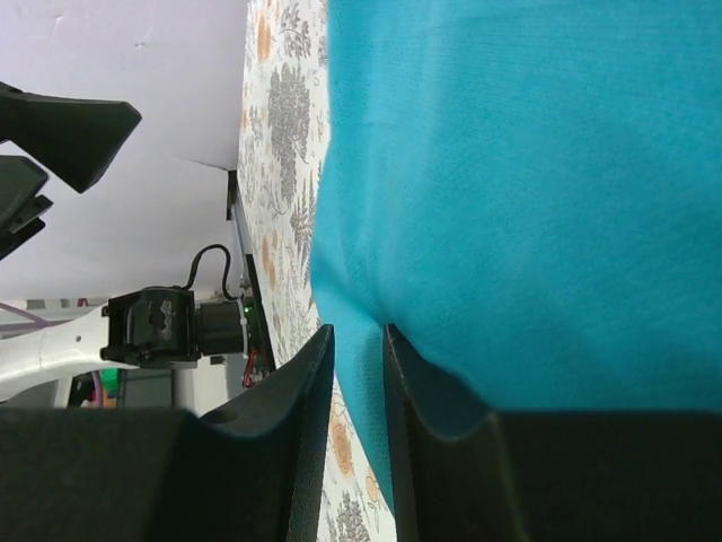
- Distance, please: fingertips to the teal cloth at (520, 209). (in inches) Digits only.
= 2.9
